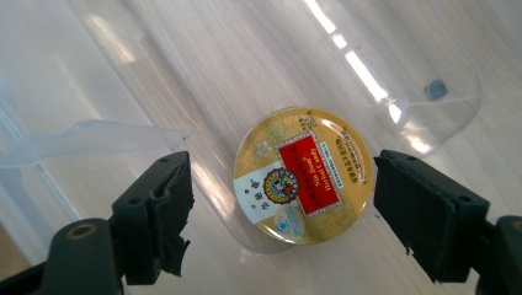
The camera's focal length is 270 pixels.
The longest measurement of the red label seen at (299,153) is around 0.035m.
